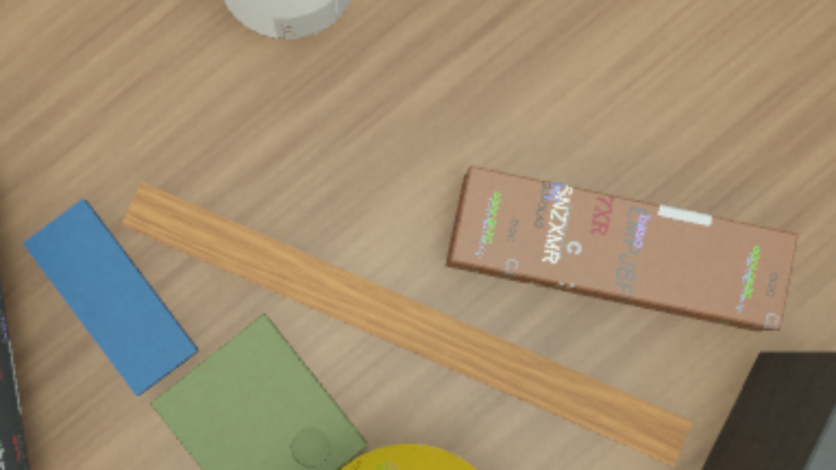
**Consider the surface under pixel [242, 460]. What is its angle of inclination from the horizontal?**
around 0°

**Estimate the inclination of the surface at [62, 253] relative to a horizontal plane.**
around 0°

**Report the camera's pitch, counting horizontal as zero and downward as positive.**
around 83°

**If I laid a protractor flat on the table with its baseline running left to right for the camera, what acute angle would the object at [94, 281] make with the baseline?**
around 53°

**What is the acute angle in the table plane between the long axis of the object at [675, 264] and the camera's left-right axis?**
around 12°

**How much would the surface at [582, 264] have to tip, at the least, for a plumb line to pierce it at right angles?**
around 0°

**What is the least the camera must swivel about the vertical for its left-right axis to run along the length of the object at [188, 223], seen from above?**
around 23°

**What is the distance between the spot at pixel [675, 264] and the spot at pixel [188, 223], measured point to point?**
around 174 mm

